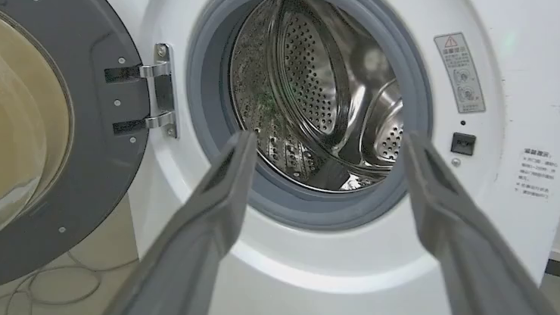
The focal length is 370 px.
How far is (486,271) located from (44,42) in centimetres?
50.9

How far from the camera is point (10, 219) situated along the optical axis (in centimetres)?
48.5

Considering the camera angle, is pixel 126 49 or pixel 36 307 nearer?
pixel 126 49

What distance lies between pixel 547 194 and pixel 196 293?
1.185 feet

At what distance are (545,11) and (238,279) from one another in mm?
525

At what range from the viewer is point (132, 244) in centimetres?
101.8

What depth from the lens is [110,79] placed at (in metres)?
0.498

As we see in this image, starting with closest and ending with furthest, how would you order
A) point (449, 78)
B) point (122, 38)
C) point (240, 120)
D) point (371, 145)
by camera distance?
point (449, 78) < point (122, 38) < point (240, 120) < point (371, 145)

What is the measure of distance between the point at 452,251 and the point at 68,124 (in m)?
0.512

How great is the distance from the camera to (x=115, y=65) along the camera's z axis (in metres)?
0.489

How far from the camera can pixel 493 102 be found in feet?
1.085

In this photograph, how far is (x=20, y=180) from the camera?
18.28 inches

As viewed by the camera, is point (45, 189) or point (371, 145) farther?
point (371, 145)

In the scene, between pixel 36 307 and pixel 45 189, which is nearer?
pixel 45 189

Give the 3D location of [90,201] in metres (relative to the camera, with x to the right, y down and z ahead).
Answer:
(-0.254, 0.058, 0.543)

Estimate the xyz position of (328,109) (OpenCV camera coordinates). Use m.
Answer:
(0.114, -0.111, 0.845)

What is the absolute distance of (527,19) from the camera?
0.915 feet

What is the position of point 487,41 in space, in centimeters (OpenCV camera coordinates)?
(18.6, -10.3, 30.5)

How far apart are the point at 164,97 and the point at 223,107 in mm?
83

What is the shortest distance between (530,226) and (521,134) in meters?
0.095

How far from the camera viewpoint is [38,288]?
889mm

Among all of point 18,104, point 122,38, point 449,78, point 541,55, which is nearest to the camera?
point 541,55

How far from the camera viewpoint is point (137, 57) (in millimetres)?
508
